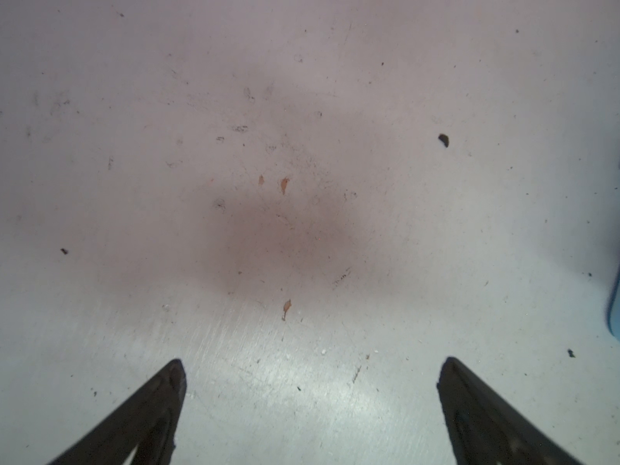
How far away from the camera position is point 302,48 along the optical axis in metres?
0.139

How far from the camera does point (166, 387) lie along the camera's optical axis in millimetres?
86

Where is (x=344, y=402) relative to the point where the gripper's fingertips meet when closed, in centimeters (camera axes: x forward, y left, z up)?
(5.9, -2.1, -4.3)

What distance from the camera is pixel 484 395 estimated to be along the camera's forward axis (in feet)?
0.247

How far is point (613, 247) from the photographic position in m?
0.185

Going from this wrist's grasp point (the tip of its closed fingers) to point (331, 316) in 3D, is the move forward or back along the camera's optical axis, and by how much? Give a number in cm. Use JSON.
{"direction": "forward", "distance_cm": 5.5}

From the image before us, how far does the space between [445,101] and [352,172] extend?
0.236ft

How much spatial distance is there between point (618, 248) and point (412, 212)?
0.537 ft

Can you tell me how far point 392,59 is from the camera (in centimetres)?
14.9

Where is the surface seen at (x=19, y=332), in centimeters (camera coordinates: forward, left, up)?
(12.2, 13.6, -4.4)

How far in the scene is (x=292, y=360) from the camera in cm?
14.7

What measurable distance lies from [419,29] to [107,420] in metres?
0.213

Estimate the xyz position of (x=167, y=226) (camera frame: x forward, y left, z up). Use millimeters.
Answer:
(132, 72, 3)

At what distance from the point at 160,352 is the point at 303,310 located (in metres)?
0.076

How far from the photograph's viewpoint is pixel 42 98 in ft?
0.392

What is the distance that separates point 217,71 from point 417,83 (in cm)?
11.3

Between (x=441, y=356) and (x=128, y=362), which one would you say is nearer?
(x=128, y=362)

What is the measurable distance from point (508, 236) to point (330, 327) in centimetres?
12.8

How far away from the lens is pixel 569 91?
0.172m

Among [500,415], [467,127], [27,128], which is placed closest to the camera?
[500,415]

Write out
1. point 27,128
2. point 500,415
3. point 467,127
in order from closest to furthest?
point 500,415 < point 27,128 < point 467,127

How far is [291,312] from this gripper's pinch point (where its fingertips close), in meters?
0.052

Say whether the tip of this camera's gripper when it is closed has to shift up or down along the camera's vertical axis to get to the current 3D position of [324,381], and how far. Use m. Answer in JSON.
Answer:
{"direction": "down", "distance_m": 0.030}

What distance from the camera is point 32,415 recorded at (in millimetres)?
125

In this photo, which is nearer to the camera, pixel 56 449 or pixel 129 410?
pixel 129 410

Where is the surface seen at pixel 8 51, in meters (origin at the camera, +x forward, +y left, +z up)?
(0.116, 0.136, 0.076)

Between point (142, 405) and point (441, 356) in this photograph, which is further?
point (441, 356)
